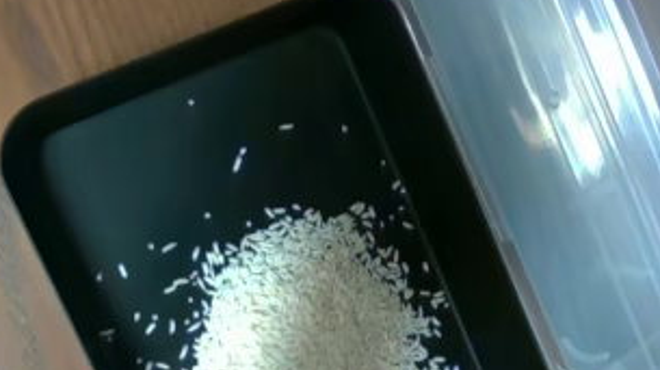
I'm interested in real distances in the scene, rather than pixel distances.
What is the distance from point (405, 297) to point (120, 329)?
0.14 m

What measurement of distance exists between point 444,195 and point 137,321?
15.5 centimetres

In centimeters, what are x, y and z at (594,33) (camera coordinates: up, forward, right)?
(8.3, 41.2, 14.1)

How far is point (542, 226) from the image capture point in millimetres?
360

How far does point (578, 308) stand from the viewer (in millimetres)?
370

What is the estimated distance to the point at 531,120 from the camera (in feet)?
1.07

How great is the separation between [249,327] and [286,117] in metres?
0.10

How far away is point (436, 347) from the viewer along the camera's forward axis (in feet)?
1.19

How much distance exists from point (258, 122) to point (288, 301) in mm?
85

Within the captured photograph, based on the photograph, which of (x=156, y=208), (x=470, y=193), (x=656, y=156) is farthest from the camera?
(x=656, y=156)

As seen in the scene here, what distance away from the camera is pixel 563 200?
13.19 inches

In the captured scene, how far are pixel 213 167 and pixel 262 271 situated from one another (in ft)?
0.17

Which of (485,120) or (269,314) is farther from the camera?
(485,120)

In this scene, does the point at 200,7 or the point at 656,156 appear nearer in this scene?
the point at 200,7

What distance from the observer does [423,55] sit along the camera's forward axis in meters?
0.36

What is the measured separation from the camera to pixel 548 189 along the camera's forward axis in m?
0.34

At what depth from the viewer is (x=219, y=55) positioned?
316 mm

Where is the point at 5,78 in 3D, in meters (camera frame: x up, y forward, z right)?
(0.045, 0.281, -0.137)

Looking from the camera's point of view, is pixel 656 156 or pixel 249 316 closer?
pixel 249 316

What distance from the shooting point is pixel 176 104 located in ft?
1.02

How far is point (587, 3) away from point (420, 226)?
161 mm

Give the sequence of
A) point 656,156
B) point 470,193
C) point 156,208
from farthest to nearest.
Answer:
point 656,156 → point 470,193 → point 156,208

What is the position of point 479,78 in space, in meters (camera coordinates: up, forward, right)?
(0.049, 0.343, 0.067)
